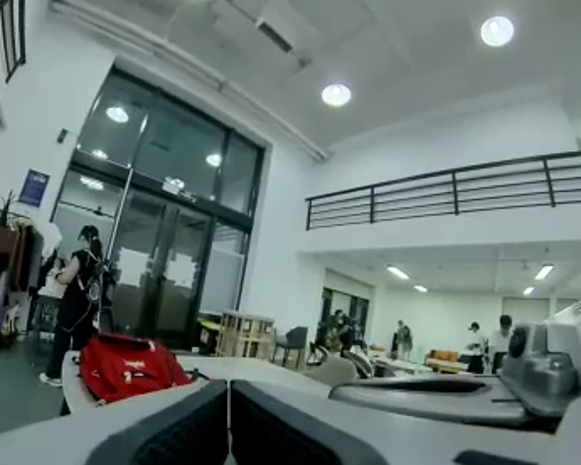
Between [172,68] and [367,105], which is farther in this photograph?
[367,105]

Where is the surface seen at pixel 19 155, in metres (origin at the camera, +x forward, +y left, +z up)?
(1.954, 3.167, 1.071)

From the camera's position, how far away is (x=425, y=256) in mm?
4631

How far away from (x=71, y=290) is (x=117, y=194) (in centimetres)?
212.7

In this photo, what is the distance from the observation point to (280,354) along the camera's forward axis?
4.611m

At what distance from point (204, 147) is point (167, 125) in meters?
0.822

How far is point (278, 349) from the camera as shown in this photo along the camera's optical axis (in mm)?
4604

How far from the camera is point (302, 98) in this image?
538.0 centimetres

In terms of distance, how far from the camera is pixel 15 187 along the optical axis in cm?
191.2

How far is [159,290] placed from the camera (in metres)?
3.551

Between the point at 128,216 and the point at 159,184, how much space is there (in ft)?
2.360

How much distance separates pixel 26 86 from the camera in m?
1.996

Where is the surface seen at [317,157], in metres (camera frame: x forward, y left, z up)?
(6.281, -0.683, 1.818)

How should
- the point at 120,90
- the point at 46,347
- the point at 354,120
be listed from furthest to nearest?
the point at 354,120 > the point at 120,90 > the point at 46,347

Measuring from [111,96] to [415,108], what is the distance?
5588 millimetres

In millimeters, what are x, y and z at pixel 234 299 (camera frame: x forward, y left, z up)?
(4757, 1053, -1299)

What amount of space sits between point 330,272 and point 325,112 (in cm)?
390.0

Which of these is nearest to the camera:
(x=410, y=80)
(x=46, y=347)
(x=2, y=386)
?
(x=2, y=386)

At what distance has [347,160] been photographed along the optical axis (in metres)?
5.865

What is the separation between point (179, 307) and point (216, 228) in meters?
1.612

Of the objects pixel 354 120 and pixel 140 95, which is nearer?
pixel 140 95

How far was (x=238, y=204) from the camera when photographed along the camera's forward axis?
5105 millimetres
